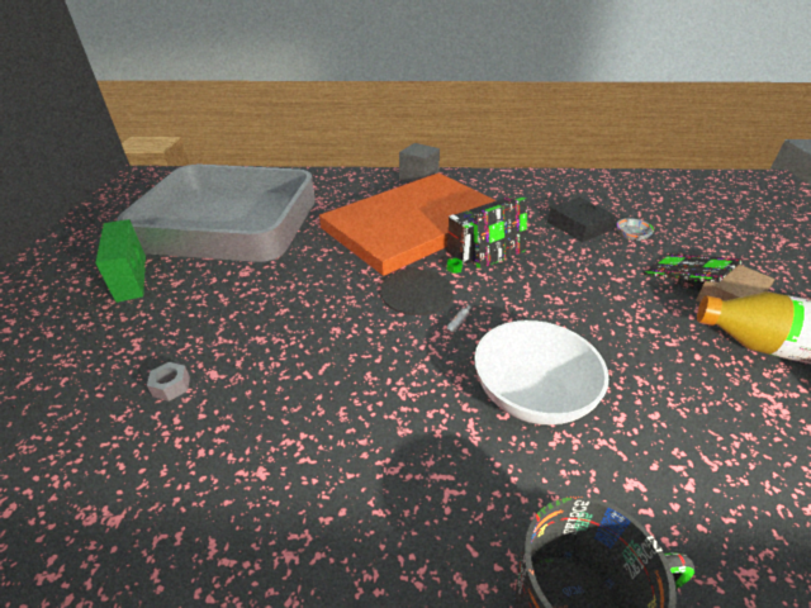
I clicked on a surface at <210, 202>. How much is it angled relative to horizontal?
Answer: 0°
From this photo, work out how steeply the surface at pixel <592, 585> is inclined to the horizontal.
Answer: 0°
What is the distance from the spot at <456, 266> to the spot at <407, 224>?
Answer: 109 millimetres
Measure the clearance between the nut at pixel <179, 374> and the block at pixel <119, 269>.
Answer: 155 millimetres
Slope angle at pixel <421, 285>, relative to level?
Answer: 0°
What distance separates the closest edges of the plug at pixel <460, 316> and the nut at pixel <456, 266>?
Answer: 75 millimetres
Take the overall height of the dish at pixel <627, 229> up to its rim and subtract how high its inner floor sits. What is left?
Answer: 9 millimetres
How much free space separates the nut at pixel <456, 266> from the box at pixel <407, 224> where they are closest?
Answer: 35 millimetres
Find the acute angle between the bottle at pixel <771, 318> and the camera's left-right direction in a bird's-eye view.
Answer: 22°
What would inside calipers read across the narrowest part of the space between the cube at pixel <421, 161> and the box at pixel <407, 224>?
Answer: 9 millimetres
